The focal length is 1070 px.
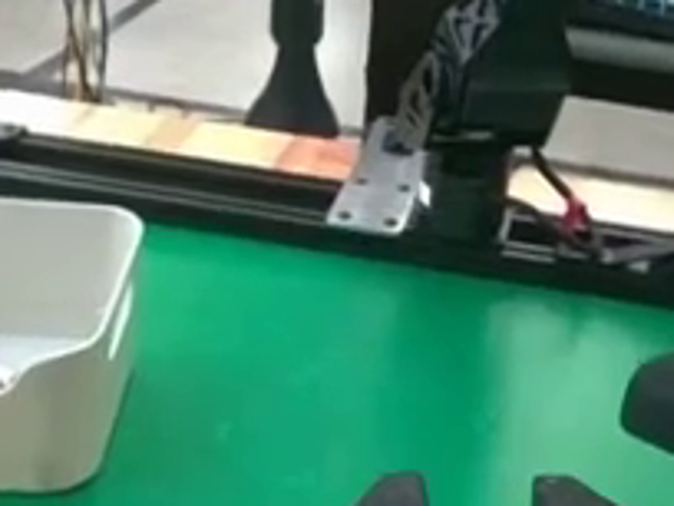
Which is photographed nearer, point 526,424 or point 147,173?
point 526,424

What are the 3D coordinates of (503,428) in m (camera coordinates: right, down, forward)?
(0.088, 0.092, 0.551)

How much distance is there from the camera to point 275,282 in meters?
0.666

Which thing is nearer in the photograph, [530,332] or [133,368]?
[133,368]

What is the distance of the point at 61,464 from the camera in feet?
1.569

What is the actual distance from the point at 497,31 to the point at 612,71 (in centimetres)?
37.2

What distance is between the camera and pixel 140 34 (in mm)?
3504

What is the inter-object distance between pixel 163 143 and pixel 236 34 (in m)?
2.815

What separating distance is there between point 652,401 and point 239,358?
28.6 centimetres

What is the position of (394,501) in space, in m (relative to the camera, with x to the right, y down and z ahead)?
(0.005, 0.023, 0.096)

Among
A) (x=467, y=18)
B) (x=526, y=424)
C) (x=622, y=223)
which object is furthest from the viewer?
(x=622, y=223)

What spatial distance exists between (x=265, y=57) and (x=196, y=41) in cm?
26.1

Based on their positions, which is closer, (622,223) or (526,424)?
(526,424)

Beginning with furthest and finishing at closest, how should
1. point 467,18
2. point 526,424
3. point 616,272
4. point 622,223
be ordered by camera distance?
1. point 622,223
2. point 616,272
3. point 467,18
4. point 526,424

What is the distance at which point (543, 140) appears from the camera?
647mm

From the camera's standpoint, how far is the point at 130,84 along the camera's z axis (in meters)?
3.147

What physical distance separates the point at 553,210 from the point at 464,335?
169 mm

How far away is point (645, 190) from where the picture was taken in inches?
31.41

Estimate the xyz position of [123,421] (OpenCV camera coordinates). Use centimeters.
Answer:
(-10.6, 8.5, 53.7)

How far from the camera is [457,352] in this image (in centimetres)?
61.2

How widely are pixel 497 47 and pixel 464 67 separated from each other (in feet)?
0.079

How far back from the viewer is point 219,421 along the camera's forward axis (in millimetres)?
542

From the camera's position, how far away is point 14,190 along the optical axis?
0.736 m
